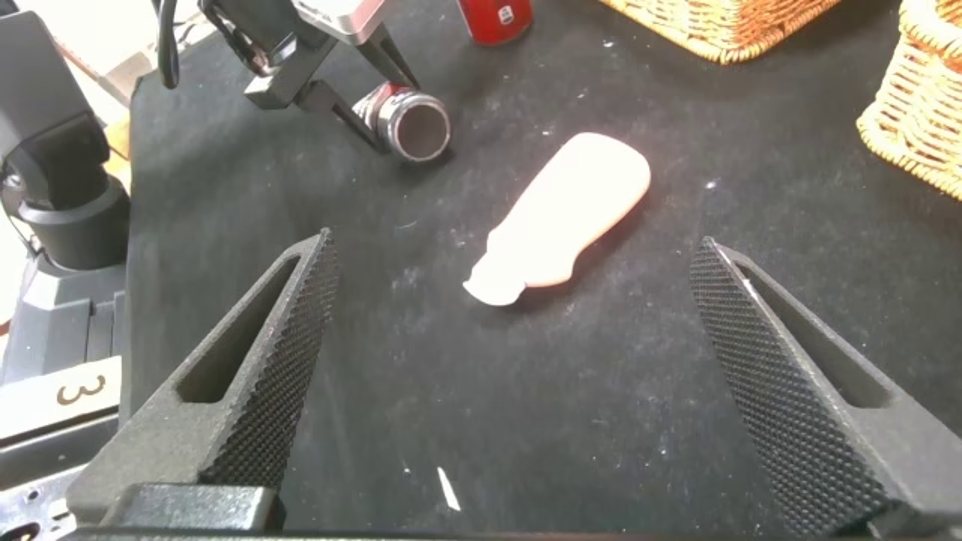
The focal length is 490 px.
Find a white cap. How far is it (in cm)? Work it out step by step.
Position in the image: (495, 283)
Opposite edges: (480, 298), (513, 265)
Span in the image = √((513 − 480)² + (298 − 265)²) = 47 px
True span ≈ 2.5 cm
Distance from the camera = focal length × true span ÷ span in the image = 490 × 2.5 ÷ 47 = 26.1 cm
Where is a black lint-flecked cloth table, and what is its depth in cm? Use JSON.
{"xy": [603, 436], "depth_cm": 22.0}
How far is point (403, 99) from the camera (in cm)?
33.2
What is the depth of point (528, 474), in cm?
22.2
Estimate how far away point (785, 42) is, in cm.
30.6
